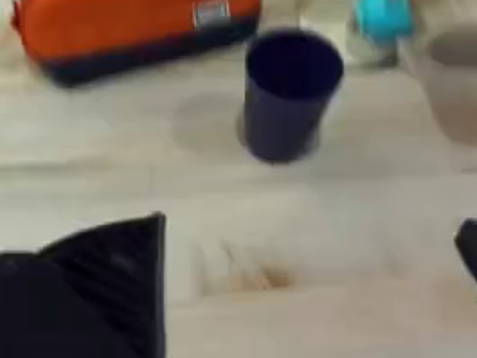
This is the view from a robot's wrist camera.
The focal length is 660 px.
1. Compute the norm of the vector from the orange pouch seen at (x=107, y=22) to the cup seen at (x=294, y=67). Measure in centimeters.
16.8
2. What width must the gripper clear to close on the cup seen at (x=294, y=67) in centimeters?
6.2
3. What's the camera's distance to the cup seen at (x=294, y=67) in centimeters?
54.4
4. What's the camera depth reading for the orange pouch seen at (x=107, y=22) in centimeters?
57.9
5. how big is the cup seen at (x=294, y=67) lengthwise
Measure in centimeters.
10.8
